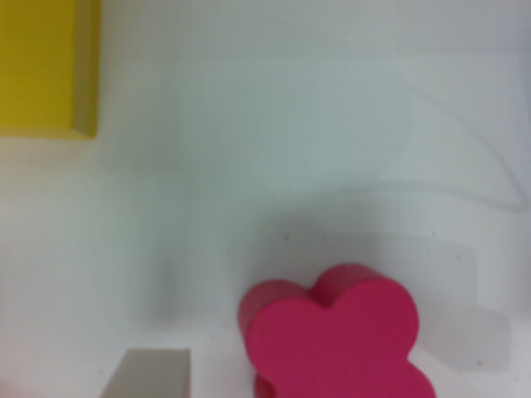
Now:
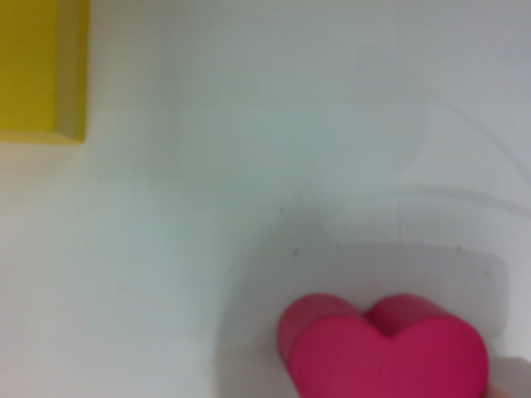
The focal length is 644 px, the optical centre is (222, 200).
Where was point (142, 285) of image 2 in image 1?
[147, 267]
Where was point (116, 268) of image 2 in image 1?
[124, 252]
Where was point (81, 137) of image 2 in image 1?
[92, 133]
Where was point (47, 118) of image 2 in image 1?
[64, 117]
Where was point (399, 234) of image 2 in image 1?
[380, 222]
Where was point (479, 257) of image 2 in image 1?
[453, 244]
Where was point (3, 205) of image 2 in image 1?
[22, 194]
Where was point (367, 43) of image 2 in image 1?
[352, 48]
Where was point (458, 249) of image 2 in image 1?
[434, 236]
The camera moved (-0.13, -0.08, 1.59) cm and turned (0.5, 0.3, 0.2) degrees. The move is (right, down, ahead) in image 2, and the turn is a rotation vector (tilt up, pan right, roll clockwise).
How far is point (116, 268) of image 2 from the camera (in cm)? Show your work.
Same point in image 1: (124, 252)
Lens distortion: small
Corrected for the turn = (124, 252) rotated by (-0.5, -0.3, -0.2) degrees = (121, 258)
Shift in y = 258 - 268 = -10 px
Pixels from centre = 258 - 200 = 58 px
Depth = (focal length * move down - pixels from centre * move ahead) / shift = (644 * (-0.08) - 58 * 1.59) / (-10) = (-51.52 - 92.22) / (-10) = -143.74 / (-10) = 14.4 cm
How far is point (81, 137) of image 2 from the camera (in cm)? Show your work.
Same point in image 1: (92, 133)
Lens distortion: small
Corrected for the turn = (92, 133) rotated by (-0.5, -0.3, -0.2) degrees = (88, 139)
Shift in x = 88 - 81 = 7 px, too small to triangulate
Depth ~ 14.6 cm
